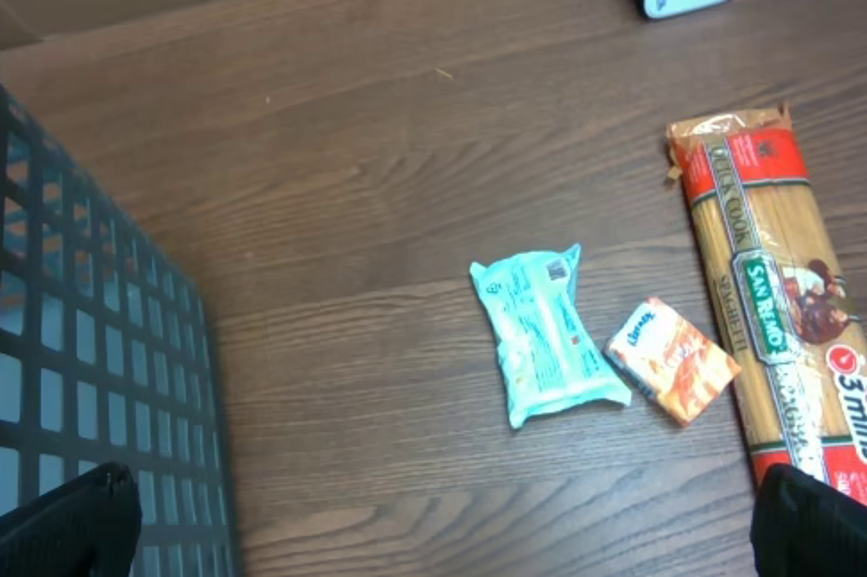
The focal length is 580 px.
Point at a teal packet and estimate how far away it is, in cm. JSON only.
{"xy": [560, 376], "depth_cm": 39.1}
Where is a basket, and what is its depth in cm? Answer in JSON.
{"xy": [38, 351], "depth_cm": 23.7}
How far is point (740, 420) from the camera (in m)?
0.390
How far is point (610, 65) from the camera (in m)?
0.513
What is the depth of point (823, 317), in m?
0.373
